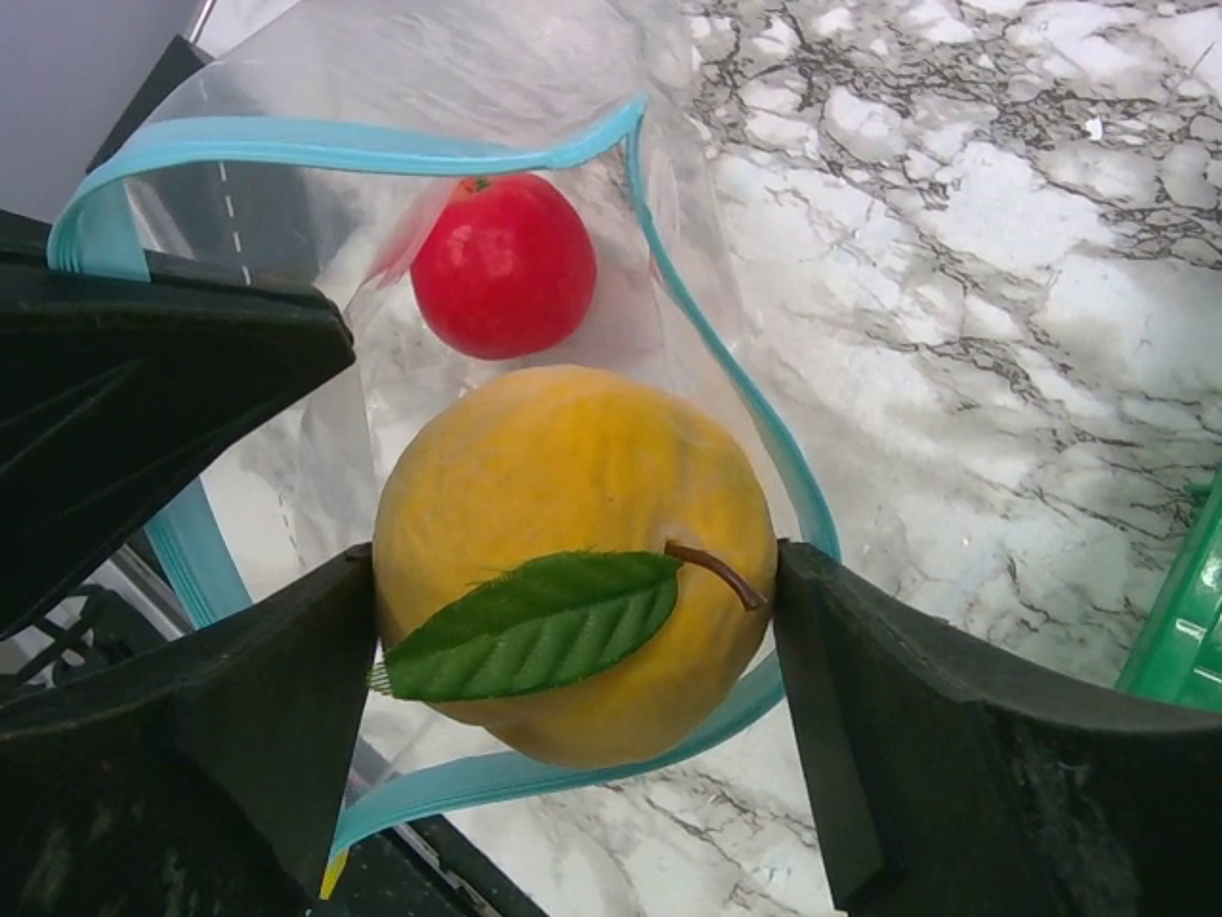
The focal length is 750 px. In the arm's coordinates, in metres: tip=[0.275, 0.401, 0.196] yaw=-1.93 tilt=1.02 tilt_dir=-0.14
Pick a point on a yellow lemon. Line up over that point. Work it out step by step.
Yellow lemon: pixel (554, 459)
Where the gripper would land: (587, 562)
Offset right in the picture ≈ 0.009 m, ignoring height (the point only appears left of the landing spot because of the viewpoint)
Offset up in the picture ≈ 0.017 m
Picture right, in the arm's axes = (cos(yaw), sin(yaw)) = (cos(-1.93), sin(-1.93)) = (-0.352, -0.936)
Picture up, in the arm's axes = (-sin(yaw), cos(yaw)) = (0.936, -0.352)
Move = offset right × picture right + offset up × picture up = 0.009 × (-0.352, -0.936) + 0.017 × (0.936, -0.352) = (0.013, -0.014) m
Target = tip + move = (0.275, 0.401) + (0.013, -0.014) = (0.288, 0.387) m
Distance to move = √(0.013² + (-0.014)²) = 0.019 m
Lined up before moving (within 0.02 m)? 0.019 < 0.02, so yes
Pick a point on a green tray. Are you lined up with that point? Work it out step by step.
Green tray: pixel (1173, 667)
Where the gripper would land: (587, 562)
Offset right in the picture ≈ 0.130 m
Offset up in the picture ≈ -0.034 m
Picture right, in the arm's axes = (cos(yaw), sin(yaw)) = (cos(-1.93), sin(-1.93)) = (-0.352, -0.936)
Picture up, in the arm's axes = (-sin(yaw), cos(yaw)) = (0.936, -0.352)
Move = offset right × picture right + offset up × picture up = 0.130 × (-0.352, -0.936) + (-0.034) × (0.936, -0.352) = (-0.078, -0.110) m
Target = tip + move = (0.275, 0.401) + (-0.078, -0.110) = (0.197, 0.291) m
Distance to move = √((-0.078)² + (-0.110)²) = 0.135 m
Lined up (within 0.02 m)? 0.135 ≥ 0.02, so no
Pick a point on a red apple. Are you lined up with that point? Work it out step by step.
Red apple: pixel (503, 268)
Where the gripper would land: (587, 562)
Offset right in the picture ≈ -0.078 m
Offset up in the picture ≈ 0.110 m
Picture right, in the arm's axes = (cos(yaw), sin(yaw)) = (cos(-1.93), sin(-1.93)) = (-0.352, -0.936)
Picture up, in the arm's axes = (-sin(yaw), cos(yaw)) = (0.936, -0.352)
Move = offset right × picture right + offset up × picture up = -0.078 × (-0.352, -0.936) + 0.110 × (0.936, -0.352) = (0.130, 0.034) m
Target = tip + move = (0.275, 0.401) + (0.130, 0.034) = (0.405, 0.435) m
Distance to move = √(0.130² + 0.034²) = 0.134 m
Lined up (within 0.02 m)? 0.134 ≥ 0.02, so no
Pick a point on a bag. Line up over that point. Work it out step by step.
Bag: pixel (273, 199)
Where the gripper would land: (587, 562)
Offset right in the picture ≈ -0.239 m
Offset up in the picture ≈ 0.188 m
Picture right, in the arm's axes = (cos(yaw), sin(yaw)) = (cos(-1.93), sin(-1.93)) = (-0.352, -0.936)
Picture up, in the arm's axes = (-sin(yaw), cos(yaw)) = (0.936, -0.352)
Move = offset right × picture right + offset up × picture up = -0.239 × (-0.352, -0.936) + 0.188 × (0.936, -0.352) = (0.260, 0.158) m
Target = tip + move = (0.275, 0.401) + (0.260, 0.158) = (0.535, 0.559) m
Distance to move = √(0.260² + 0.158²) = 0.304 m
Lined up before moving (within 0.02 m)? 0.304 ≥ 0.02, so no
